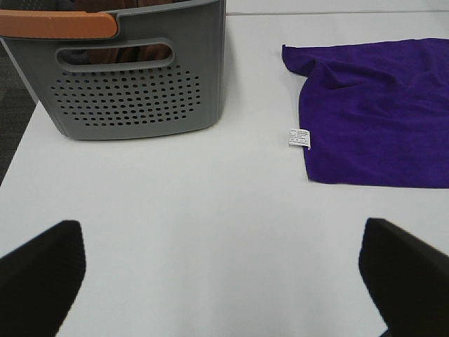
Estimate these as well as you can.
Prompt: Gust hitting the orange handle on its centre-facing side: would it move left or right in the photo? Answer in JSON.
Response: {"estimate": "left"}

Prompt: Where would the orange handle land, bottom or top, once the image is given a quarter-turn clockwise? Answer in JSON.
Response: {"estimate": "top"}

Prompt: To approach the small white care tag @ 299,136 from its side facing toward the gripper, should you come in from the right or left, in the camera's view? Answer in JSON.
Response: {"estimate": "left"}

Prompt: If the goal is to get the small white care tag @ 299,136 farther from the photo's vertical midline, should I tap its right or left side? Answer in JSON.
Response: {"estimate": "left"}

Prompt: Were the photo printed and hung upside down on a wall, which of the orange handle or the small white care tag @ 299,136 would be seen nearer the floor? Answer in JSON.
Response: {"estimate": "the orange handle"}

